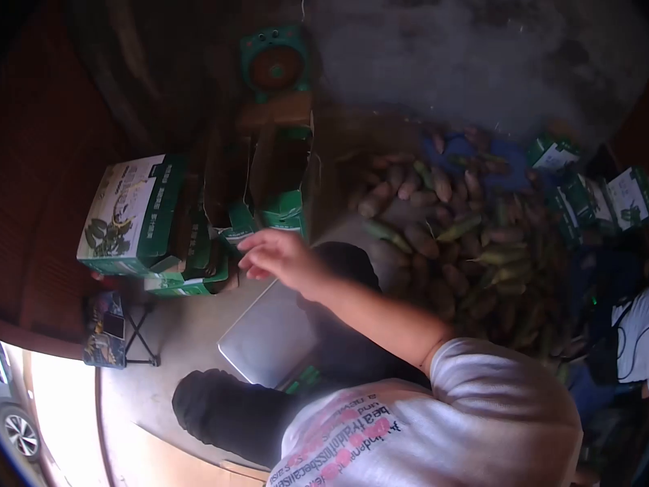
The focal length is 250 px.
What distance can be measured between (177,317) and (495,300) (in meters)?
1.160

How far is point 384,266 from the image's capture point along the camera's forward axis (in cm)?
82.1

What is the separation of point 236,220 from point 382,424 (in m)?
0.628

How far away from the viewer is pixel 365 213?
0.942 meters

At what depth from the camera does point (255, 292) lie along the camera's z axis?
88.4 centimetres

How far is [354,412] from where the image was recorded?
238 millimetres

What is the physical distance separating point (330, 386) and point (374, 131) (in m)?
1.156

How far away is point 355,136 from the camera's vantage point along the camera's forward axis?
115.8 cm

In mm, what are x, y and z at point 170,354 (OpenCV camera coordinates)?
(-590, 419, 747)

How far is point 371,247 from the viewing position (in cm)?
86.0

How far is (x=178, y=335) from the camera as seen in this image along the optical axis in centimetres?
79.4

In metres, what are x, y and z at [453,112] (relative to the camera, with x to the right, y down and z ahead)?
(0.769, -0.793, 1.210)

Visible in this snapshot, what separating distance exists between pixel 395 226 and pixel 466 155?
0.661 m

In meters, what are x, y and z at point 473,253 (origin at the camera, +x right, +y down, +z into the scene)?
(0.558, 0.040, 0.817)

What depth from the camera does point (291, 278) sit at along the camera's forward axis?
302 millimetres

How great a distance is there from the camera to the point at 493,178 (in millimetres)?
1067
